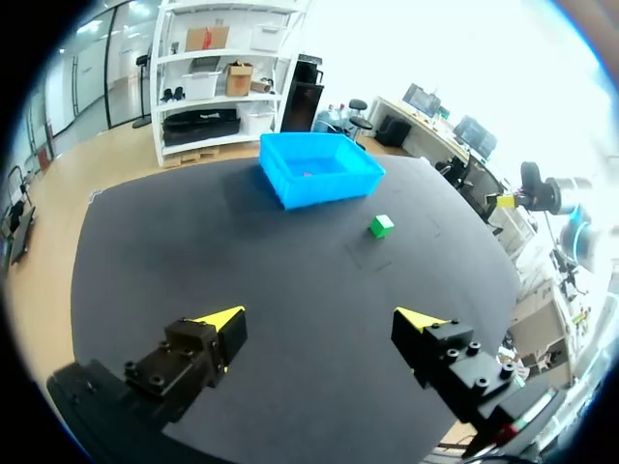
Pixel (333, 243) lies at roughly 33.4cm from the camera.
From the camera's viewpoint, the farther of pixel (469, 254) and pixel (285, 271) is pixel (469, 254).
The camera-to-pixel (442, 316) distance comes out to 29.5cm.
